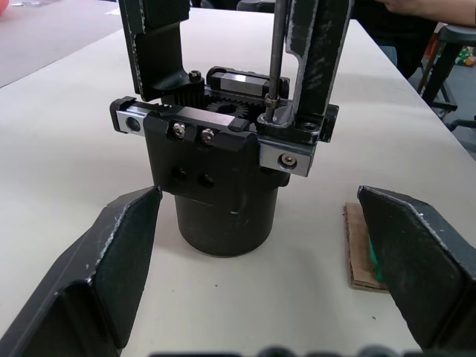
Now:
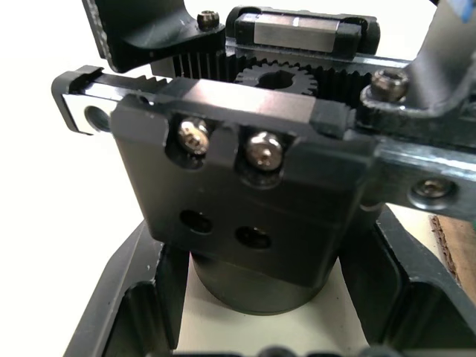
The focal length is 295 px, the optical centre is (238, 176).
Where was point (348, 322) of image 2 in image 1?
[277, 263]
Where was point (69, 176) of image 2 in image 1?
[96, 173]
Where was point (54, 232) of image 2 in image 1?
[87, 207]
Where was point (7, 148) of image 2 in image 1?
[49, 153]
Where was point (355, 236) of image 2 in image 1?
[269, 196]
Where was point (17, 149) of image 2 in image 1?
[57, 154]
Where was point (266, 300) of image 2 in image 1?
[223, 241]
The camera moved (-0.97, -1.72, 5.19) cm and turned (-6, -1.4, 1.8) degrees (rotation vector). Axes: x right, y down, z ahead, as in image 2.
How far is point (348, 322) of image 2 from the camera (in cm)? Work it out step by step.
Match in image 1: (277, 263)
Lens distortion: small
Corrected for the turn = (277, 263) rotated by (6, 1.4, -1.8) degrees = (285, 229)
Parallax in y = 229 − 322 = -93 px
Pixels from centre = 229 − 176 = 53 px
Depth = (focal length × move down − pixels from centre × move ahead) ÷ parallax = (295 × (-1.72) − 53 × 5.19) ÷ (-93) = (-507.4 − 275.07) ÷ (-93) = -782.47 ÷ (-93) = 8.4 cm
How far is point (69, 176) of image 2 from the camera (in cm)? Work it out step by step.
Match in image 1: (96, 173)
Lens distortion: small
Corrected for the turn = (96, 173) rotated by (6, 1.4, -1.8) degrees = (103, 147)
Parallax in x = 103 − 69 = 34 px
Pixels from centre = 103 − 238 = -135 px
Depth = (focal length × move right − pixels from centre × move ahead) ÷ parallax = (295 × (-0.97) − (-135) × 5.19) ÷ 34 = (-286.15 − (-700.65)) ÷ 34 = 414.5 ÷ 34 = 12.2 cm
